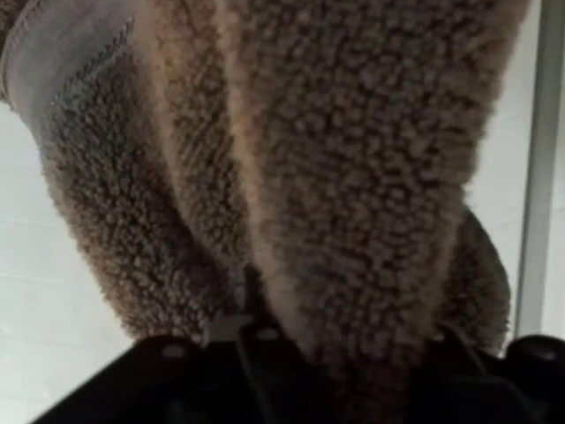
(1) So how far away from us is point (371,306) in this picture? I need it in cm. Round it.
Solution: About 11 centimetres
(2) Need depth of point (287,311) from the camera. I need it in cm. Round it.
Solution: About 11 centimetres
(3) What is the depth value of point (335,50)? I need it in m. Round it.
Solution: About 0.10 metres
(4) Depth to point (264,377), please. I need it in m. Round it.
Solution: About 0.11 metres
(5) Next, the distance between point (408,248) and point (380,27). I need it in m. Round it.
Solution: About 0.04 metres
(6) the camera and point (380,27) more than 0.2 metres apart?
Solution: Nope
